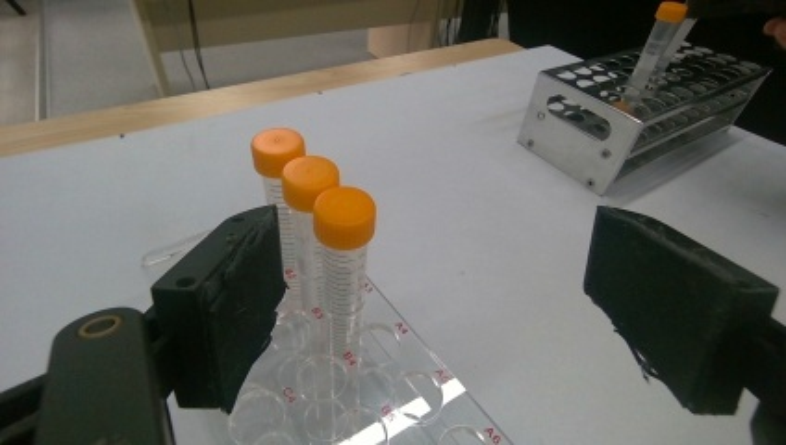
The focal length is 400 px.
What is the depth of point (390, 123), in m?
0.417
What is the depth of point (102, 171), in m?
0.325
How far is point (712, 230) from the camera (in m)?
0.328
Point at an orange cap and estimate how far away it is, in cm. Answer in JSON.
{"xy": [345, 208], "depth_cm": 13.1}
